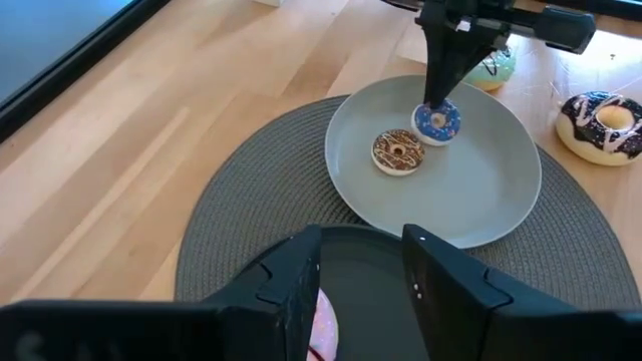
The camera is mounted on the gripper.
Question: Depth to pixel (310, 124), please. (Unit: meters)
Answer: 0.351 m

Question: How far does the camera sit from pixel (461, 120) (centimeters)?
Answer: 34.1 cm

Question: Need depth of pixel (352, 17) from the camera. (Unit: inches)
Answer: 17.8 in

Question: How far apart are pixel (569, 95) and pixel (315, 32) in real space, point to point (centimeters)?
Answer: 32.2 cm

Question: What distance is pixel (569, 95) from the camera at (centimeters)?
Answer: 38.0 cm

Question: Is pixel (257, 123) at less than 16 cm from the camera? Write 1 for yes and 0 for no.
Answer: 0

